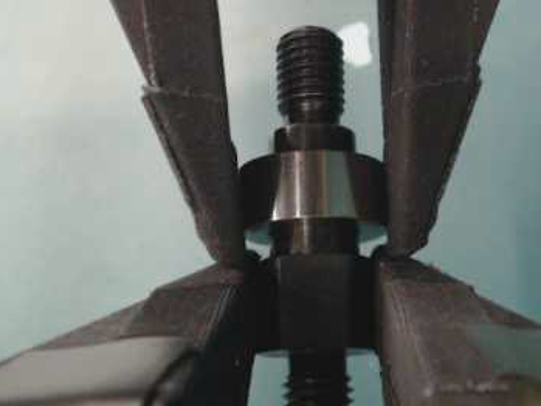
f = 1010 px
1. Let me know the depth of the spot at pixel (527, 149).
roughly 23.3 cm
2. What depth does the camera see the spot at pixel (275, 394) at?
roughly 22.4 cm
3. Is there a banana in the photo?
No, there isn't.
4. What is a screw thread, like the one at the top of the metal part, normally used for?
It is normally used to screw parts together and hold them in place.
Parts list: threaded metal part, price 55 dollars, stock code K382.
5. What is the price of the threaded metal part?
55 dollars
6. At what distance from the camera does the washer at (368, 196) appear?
roughly 15.0 cm
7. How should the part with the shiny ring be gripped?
Grip it firmly by the sides so that it doesn't slip or tilt.
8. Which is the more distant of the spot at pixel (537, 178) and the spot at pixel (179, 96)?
the spot at pixel (537, 178)
